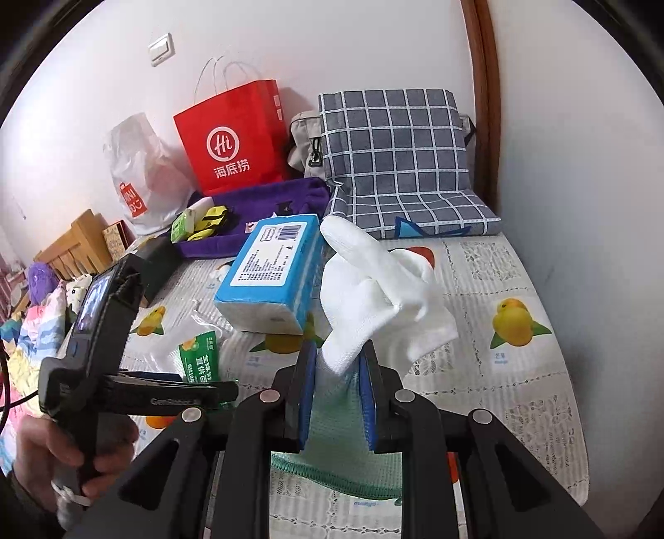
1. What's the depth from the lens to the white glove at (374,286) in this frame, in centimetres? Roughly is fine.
12
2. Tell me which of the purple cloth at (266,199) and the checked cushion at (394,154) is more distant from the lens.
purple cloth
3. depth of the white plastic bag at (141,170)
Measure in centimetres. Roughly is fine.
43
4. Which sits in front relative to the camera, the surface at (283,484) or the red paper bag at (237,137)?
surface at (283,484)
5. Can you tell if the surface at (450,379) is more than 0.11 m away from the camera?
yep
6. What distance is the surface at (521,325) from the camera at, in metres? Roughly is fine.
0.22
